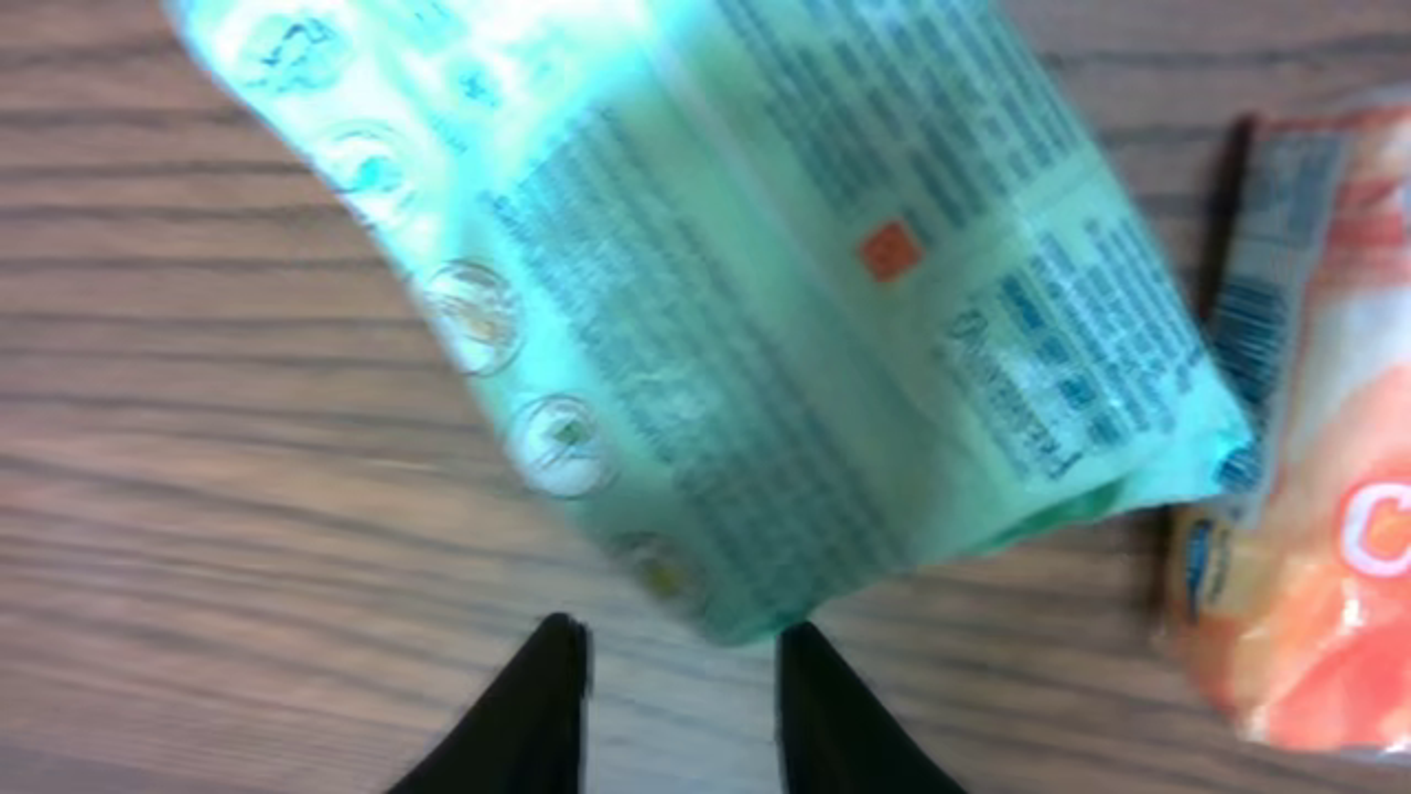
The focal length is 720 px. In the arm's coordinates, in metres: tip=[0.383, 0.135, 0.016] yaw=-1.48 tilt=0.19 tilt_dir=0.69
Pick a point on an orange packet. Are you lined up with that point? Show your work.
Orange packet: pixel (1290, 561)
Going straight down, the gripper lands at: (712, 579)
Error right in the picture ≈ 0.067 m
Error up in the picture ≈ 0.020 m
Picture right, in the arm's axes = (cos(yaw), sin(yaw)) = (cos(-1.48), sin(-1.48)) = (0.091, -0.996)
Picture up, in the arm's axes = (-sin(yaw), cos(yaw)) = (0.996, 0.091)
Move = error right · picture right + error up · picture up = 0.067 · (0.091, -0.996) + 0.020 · (0.996, 0.091) = (0.026, -0.065) m
Goal = tip + move = (0.383, 0.135) + (0.026, -0.065) = (0.409, 0.070) m
Length of the move = √(0.026² + (-0.065)²) = 0.070 m
Lined up (within 0.02 m)? 0.070 ≥ 0.02, so no
